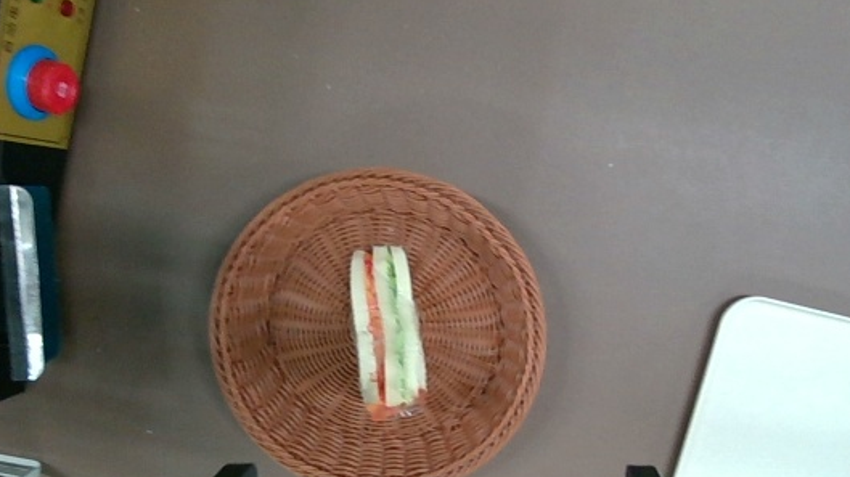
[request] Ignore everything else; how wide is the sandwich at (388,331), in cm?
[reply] around 5.0 cm
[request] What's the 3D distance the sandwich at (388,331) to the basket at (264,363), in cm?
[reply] around 15.3 cm
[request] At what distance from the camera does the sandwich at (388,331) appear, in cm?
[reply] around 50.7 cm
